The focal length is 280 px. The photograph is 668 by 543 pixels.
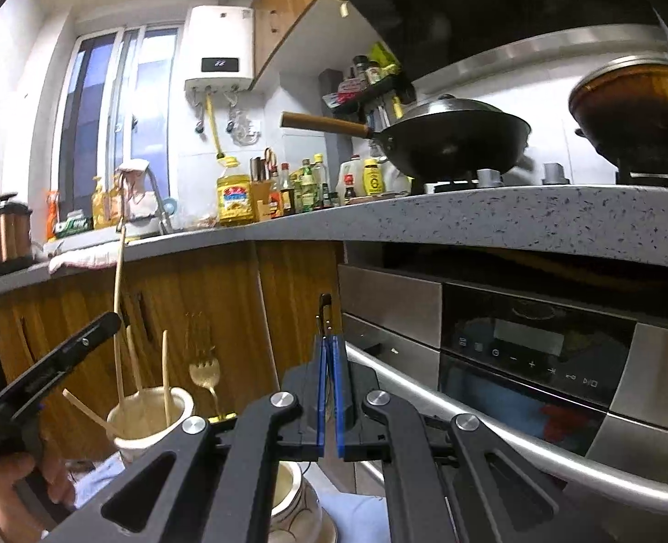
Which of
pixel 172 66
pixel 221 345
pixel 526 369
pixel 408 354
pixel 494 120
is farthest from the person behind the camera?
pixel 172 66

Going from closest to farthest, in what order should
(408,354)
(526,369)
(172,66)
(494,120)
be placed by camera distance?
(526,369) < (408,354) < (494,120) < (172,66)

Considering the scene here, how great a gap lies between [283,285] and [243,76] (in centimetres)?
111.7

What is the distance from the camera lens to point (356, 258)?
45.2 centimetres

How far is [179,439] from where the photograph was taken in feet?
0.187

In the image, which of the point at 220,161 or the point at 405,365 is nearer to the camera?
the point at 405,365

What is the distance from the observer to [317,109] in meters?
1.215

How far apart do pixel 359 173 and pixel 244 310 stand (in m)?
0.688

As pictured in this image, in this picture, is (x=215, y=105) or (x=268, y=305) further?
(x=215, y=105)

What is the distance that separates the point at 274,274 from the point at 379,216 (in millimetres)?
474

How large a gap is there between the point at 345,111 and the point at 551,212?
45.68 inches

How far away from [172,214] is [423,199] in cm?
123.9

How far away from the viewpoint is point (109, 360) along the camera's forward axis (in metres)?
0.622

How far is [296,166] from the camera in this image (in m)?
1.192

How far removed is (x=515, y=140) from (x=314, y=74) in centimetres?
113.9

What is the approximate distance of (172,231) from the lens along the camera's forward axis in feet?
3.385

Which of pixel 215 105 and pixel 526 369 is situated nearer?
pixel 526 369

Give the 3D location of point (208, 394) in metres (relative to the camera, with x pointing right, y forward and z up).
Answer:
(-0.411, 0.803, -0.404)

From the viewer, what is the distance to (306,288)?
1.825ft

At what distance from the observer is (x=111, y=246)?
600mm

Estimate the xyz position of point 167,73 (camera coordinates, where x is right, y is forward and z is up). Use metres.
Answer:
(-0.978, 1.144, 1.183)

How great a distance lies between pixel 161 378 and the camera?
0.716 m

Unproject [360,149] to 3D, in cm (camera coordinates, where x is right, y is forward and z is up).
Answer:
(12.1, 117.8, 54.7)
